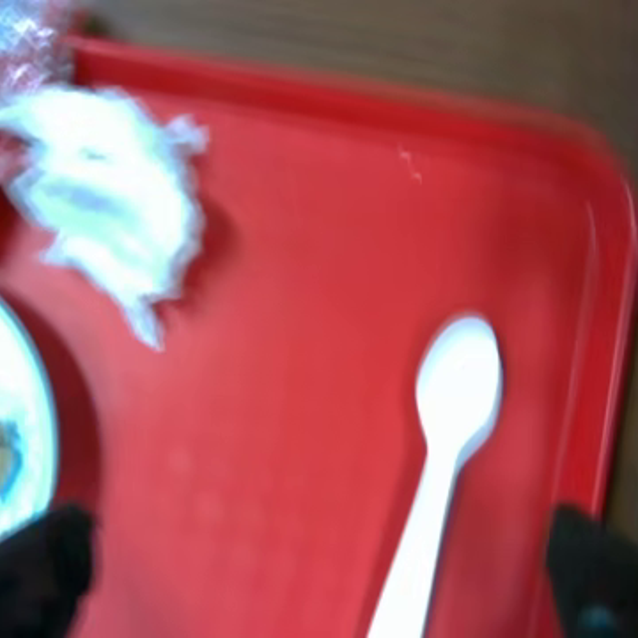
When the gripper slides sideways to push the white spoon @ [461, 374], which side of the gripper leads, left or right, from the camera's view?
[A] right
[B] left
A
From the camera's view, which side of the white spoon @ [461, 374], left or right, is nearer to the gripper?
[A] right
[B] left
B
